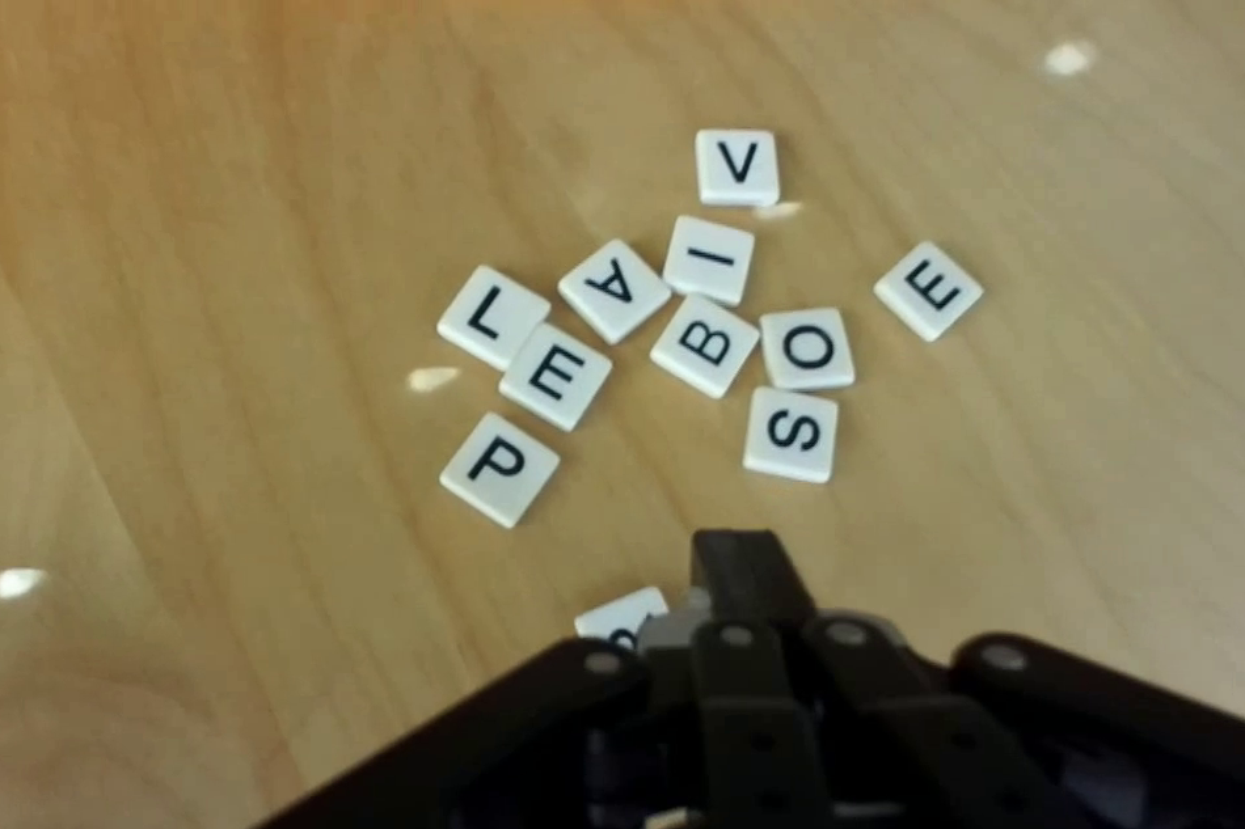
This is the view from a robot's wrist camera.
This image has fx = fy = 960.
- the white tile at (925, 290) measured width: 1.8 cm
